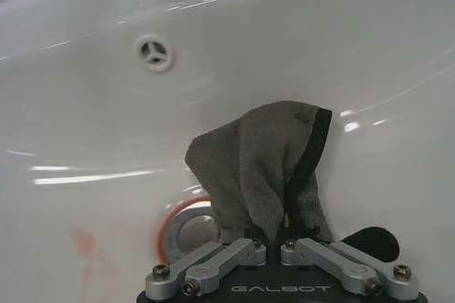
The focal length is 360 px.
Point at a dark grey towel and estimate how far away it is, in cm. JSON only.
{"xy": [253, 163], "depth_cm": 19.6}
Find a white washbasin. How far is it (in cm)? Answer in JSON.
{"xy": [414, 31], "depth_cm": 22.6}
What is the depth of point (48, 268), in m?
0.286
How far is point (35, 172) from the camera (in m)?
0.305
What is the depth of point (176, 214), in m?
0.274
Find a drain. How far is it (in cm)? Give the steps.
Location: (154, 50)
Opposite edges: (146, 35), (164, 71)
Span in pixels = √((164 − 146)² + (71 − 35)²) = 40 px
Physical span ≈ 2.6 cm
Distance = focal length × physical span ÷ span in pixels = 360 × 2.6 ÷ 40 = 23.4 cm
